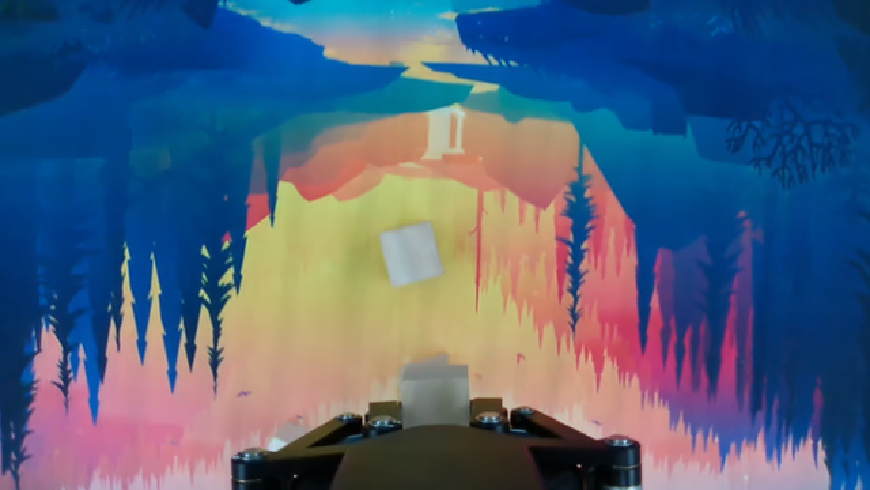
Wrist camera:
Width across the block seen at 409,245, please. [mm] 29
